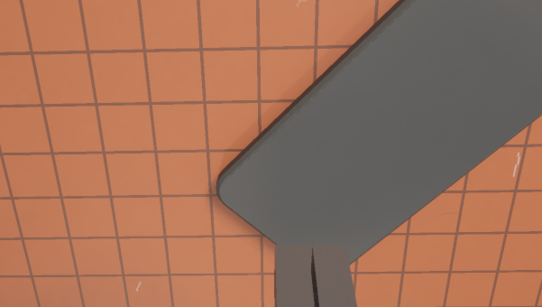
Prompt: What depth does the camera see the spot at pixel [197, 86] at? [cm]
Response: 23.4

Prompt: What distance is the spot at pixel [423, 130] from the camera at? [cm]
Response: 23.6

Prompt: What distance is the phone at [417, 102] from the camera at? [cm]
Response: 23.0

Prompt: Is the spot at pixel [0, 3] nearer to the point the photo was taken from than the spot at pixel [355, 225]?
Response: yes

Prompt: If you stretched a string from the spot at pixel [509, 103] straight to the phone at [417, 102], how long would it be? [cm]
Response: 3.4

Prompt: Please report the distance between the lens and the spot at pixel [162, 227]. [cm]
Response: 26.4

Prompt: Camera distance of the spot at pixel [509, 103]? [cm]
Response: 23.1

